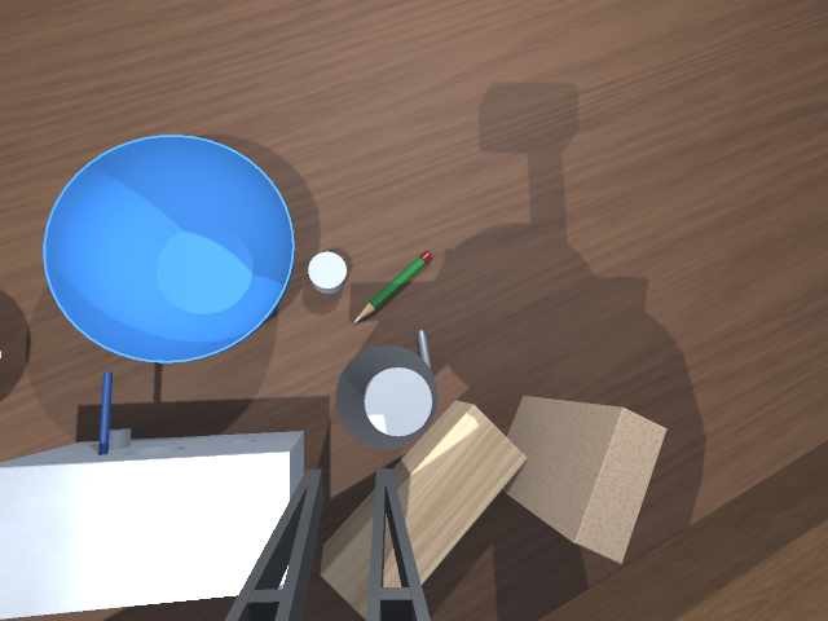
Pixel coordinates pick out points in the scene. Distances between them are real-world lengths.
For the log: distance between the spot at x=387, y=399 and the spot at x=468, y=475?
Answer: Roughly 15.1 cm.
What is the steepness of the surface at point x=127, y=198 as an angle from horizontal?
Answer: Roughly 60°.
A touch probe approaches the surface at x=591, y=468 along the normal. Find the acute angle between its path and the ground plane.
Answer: Roughly 0°.
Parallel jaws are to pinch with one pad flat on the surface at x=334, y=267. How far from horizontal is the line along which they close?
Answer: Roughly 90°.
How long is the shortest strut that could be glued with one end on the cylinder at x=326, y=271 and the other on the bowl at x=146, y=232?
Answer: Roughly 2.0 cm.
